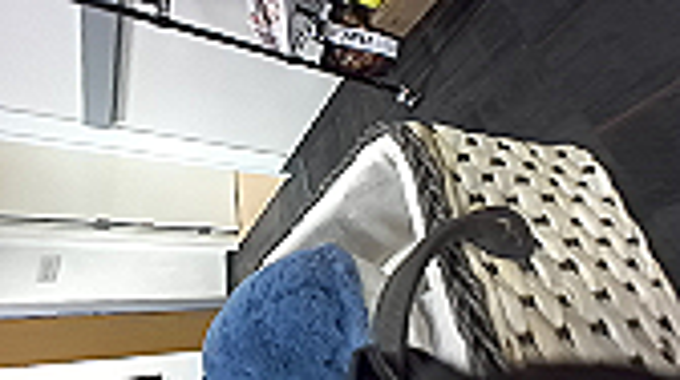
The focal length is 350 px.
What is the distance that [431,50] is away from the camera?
144.6cm

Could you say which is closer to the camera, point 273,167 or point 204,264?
point 273,167

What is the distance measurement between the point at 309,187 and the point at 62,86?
4.413 ft

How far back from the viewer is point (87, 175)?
8.597ft

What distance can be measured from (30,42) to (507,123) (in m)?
1.793

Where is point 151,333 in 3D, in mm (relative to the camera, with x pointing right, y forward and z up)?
(-719, 1419, -567)

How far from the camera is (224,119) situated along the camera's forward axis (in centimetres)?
193.5

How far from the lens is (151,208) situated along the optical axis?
10.151 feet

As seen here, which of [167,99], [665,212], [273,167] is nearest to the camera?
[665,212]

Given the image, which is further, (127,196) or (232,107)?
(127,196)

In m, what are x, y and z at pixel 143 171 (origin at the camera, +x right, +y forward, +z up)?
(-1.522, 2.876, 0.175)

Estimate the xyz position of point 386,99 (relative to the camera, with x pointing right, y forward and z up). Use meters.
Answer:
(0.267, 1.678, 0.448)

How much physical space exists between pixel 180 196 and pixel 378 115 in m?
2.254

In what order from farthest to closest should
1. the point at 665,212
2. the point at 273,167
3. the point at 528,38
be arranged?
the point at 273,167, the point at 528,38, the point at 665,212

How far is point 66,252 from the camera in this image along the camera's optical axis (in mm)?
2796

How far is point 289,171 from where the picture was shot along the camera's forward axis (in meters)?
2.503

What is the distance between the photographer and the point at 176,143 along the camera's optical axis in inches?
78.67

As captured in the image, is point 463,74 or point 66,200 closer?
point 463,74

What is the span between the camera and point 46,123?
168.4 cm

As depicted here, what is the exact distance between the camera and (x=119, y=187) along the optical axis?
9.315 feet

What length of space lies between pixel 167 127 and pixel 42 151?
44.66 inches

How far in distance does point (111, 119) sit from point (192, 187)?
1.597 metres

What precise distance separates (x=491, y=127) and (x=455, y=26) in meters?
0.456
